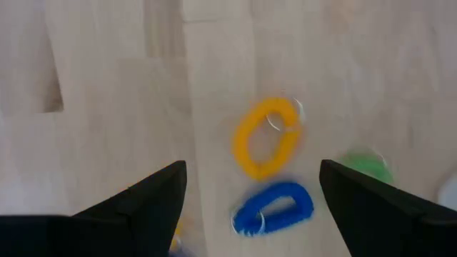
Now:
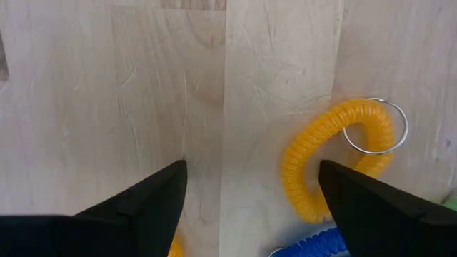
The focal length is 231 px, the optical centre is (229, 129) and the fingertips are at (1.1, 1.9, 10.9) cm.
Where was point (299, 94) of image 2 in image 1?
[237, 98]
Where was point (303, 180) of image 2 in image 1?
[248, 153]
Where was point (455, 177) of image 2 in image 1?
[348, 141]
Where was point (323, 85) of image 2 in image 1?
[250, 91]
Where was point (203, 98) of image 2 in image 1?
[181, 107]
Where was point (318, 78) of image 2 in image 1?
[246, 87]
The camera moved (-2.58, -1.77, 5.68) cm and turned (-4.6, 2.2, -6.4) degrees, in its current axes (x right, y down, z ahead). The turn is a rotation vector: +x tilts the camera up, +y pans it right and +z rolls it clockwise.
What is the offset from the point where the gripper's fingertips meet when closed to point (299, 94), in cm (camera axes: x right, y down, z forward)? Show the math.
Same point in image 1: (237, 98)
Lens distortion: small
Corrected for the turn = (237, 98) rotated by (4.6, -2.2, 6.4) degrees = (233, 80)
Parallax in x = 233 - 299 = -66 px
Pixels from centre = 233 - 229 = 4 px
Depth = (focal length × move right - pixels from centre × move ahead) / parallax = (231 × (-2.58) - 4 × 5.68) / (-66) = (-595.98 - 22.72) / (-66) = -618.7 / (-66) = 9.4 cm
Right of the camera = (x - centre x) × depth / focal length = (299 - 229) × 9.4 / 231 = 2.8 cm
Down from the camera = (y - centre y) × depth / focal length = (94 - 129) × 9.4 / 231 = -1.4 cm
From the fingertips = (right, down, depth) - fingertips = (2.8, -1.4, 9.4) - (1.1, 1.9, 10.9) = (1.7, -3.3, -1.5) cm
Between the fingers? no
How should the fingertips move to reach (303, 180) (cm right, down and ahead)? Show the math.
Same point in image 1: (248, 153)
Lens distortion: small
Corrected for the turn = (248, 153) rotated by (4.6, -2.2, 6.4) degrees = (237, 136)
Parallax in x = 237 - 303 = -66 px
Pixels from centre = 237 - 229 = 8 px
Depth = (focal length × move right - pixels from centre × move ahead) / parallax = (231 × (-2.58) - 8 × 5.68) / (-66) = (-595.98 - 45.44) / (-66) = -641.42 / (-66) = 9.7 cm
Right of the camera = (x - centre x) × depth / focal length = (303 - 229) × 9.7 / 231 = 3.1 cm
Down from the camera = (y - centre y) × depth / focal length = (180 - 129) × 9.7 / 231 = 2.1 cm
From the fingertips = (right, down, depth) - fingertips = (3.1, 2.1, 9.7) - (1.1, 1.9, 10.9) = (2.0, 0.2, -1.2) cm
Between the fingers? maybe
